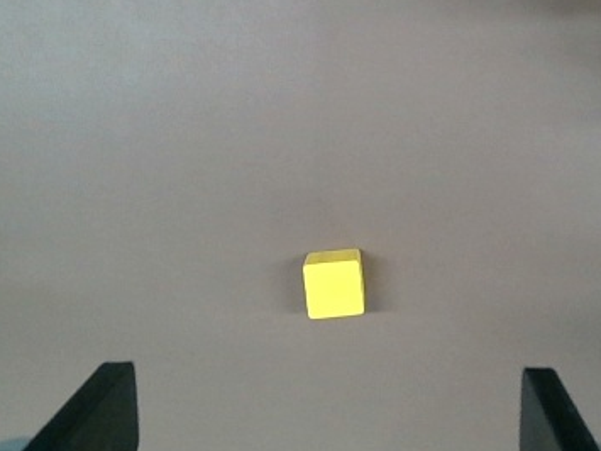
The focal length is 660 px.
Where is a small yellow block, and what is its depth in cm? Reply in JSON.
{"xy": [330, 273], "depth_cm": 57.5}
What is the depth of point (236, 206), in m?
0.625
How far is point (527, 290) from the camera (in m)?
0.624
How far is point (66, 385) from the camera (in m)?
0.645
